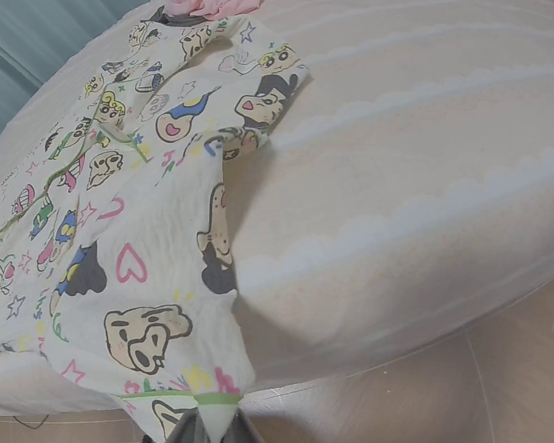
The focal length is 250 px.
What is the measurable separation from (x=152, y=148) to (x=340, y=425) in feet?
1.693

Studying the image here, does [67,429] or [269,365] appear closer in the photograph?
[269,365]

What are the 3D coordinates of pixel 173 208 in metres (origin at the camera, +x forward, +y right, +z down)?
(0.114, -0.049, -0.007)

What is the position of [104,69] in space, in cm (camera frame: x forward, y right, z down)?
(33.2, -26.3, -27.5)

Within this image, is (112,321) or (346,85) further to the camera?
(346,85)

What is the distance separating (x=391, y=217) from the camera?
12.3 cm

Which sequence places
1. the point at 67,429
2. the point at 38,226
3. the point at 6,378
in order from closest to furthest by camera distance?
1. the point at 6,378
2. the point at 38,226
3. the point at 67,429

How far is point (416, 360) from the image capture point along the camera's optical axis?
410 mm

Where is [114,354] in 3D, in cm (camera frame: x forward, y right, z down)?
(8.4, -7.0, 5.8)

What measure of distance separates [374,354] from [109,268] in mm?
169

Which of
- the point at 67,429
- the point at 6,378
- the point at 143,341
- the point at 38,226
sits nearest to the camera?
the point at 143,341

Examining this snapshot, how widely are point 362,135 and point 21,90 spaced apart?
74.24 inches

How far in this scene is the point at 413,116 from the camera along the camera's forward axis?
14.9 centimetres

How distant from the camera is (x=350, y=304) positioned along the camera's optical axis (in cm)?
12.0

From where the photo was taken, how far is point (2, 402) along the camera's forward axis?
0.133m

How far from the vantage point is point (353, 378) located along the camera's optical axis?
41.0 centimetres

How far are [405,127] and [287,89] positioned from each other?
7.8cm

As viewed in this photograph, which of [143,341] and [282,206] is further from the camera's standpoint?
[282,206]

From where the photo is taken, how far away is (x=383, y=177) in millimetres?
132

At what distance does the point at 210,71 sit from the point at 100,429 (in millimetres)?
845

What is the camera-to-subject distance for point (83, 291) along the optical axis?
112 mm

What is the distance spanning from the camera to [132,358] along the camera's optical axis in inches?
3.21

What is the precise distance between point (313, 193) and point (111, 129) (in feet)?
0.713
